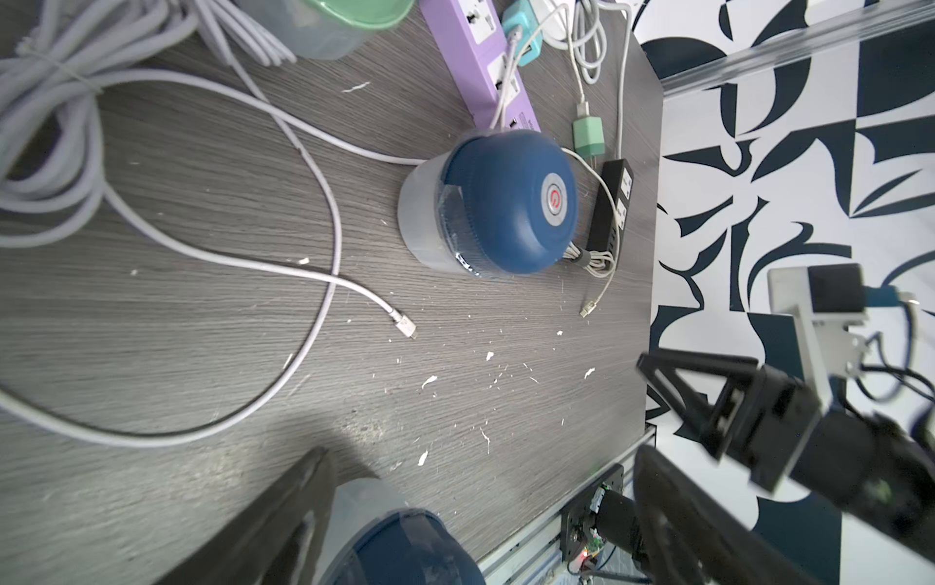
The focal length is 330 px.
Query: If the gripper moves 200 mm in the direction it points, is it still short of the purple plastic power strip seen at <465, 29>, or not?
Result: yes
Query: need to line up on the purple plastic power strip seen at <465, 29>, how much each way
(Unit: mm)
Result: 8 mm to the left, then 137 mm up
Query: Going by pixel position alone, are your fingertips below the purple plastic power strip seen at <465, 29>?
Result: yes
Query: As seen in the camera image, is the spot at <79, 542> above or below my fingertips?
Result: below
